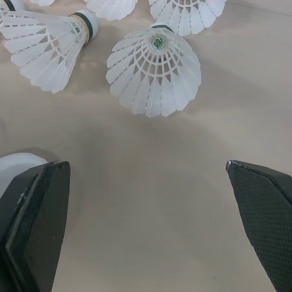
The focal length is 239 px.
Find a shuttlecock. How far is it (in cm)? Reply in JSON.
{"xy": [156, 70], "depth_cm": 16.2}
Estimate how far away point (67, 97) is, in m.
0.168
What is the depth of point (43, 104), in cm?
16.8
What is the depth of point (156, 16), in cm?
20.1
